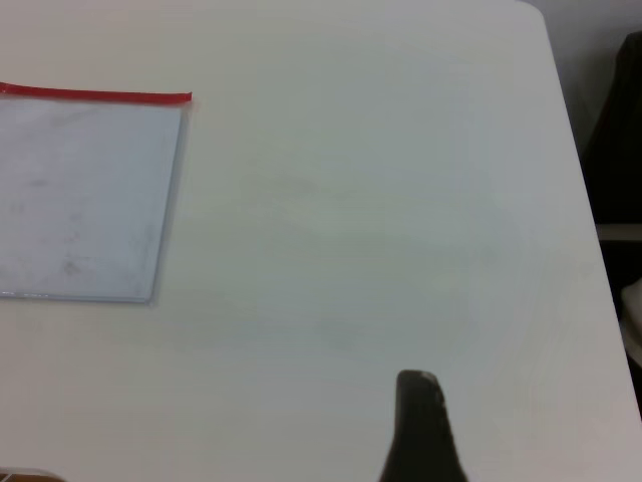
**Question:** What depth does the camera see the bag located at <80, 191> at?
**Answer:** The depth is 0.560 m.

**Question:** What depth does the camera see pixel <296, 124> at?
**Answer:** The depth is 0.621 m.

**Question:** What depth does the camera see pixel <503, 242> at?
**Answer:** The depth is 0.560 m.

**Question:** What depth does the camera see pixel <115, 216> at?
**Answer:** The depth is 0.548 m.

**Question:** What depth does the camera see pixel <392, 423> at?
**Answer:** The depth is 0.467 m.

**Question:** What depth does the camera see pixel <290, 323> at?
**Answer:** The depth is 0.505 m.

